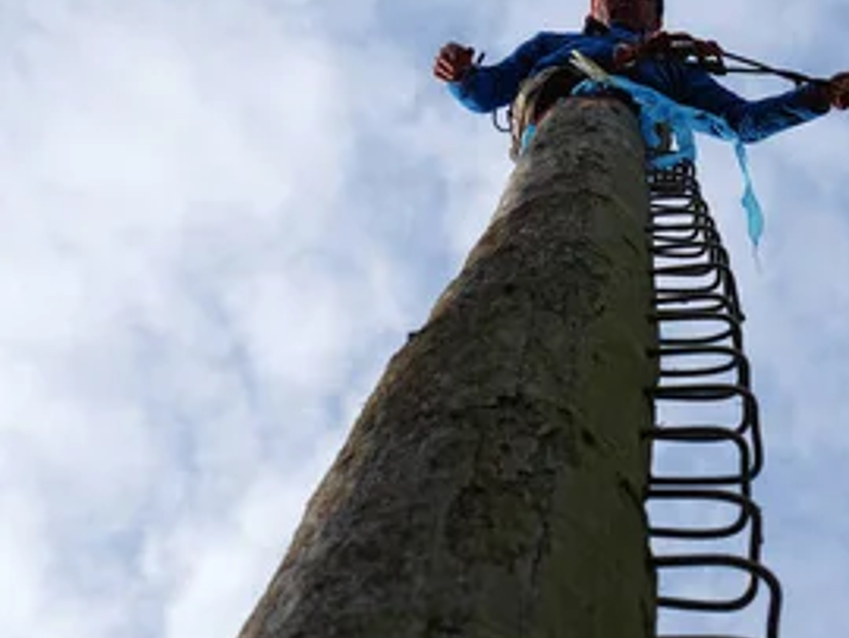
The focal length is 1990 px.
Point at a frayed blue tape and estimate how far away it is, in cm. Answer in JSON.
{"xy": [680, 136], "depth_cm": 501.3}
